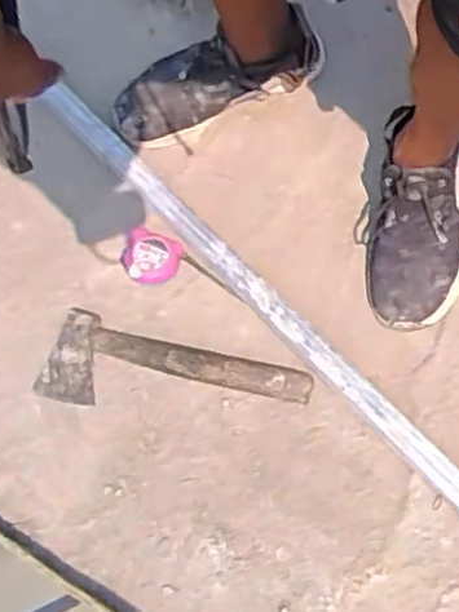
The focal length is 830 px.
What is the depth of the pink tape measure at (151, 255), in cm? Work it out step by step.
Edge pixels: (122, 249), (177, 272)
Actual size: about 7.5 cm
Size in the image = sqrt((177 - 122)^2 + (272 - 249)^2) = 60 px
Distance from the camera = focal length * actual size / size in the image = 830 * 7.5 / 60 = 103.8 cm
